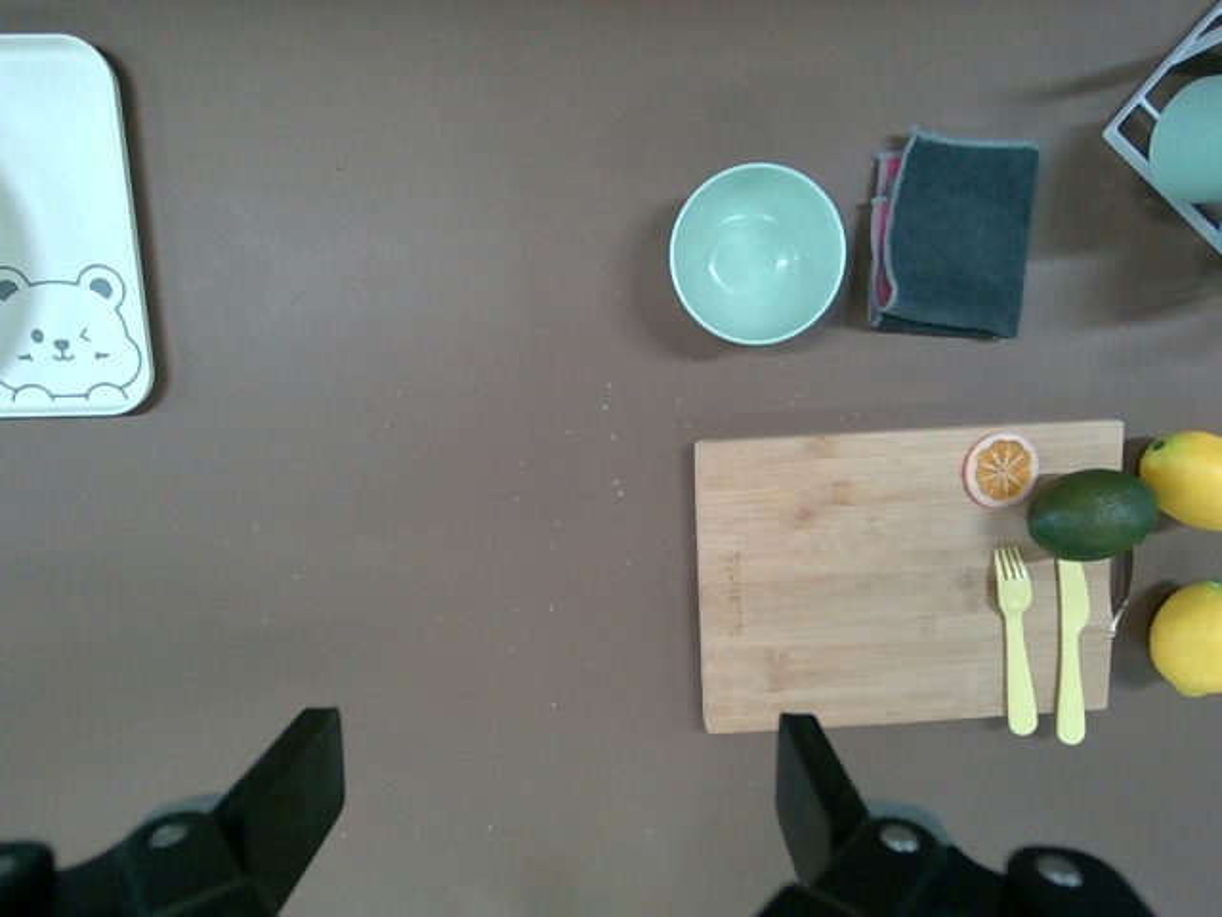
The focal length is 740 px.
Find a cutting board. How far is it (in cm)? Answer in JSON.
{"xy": [846, 545], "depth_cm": 57.1}
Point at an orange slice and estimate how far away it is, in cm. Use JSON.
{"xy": [1003, 463], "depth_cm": 55.7}
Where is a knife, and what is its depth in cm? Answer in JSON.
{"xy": [1075, 600], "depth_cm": 57.6}
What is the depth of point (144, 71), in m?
0.528
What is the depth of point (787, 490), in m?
0.564
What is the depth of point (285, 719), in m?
0.608
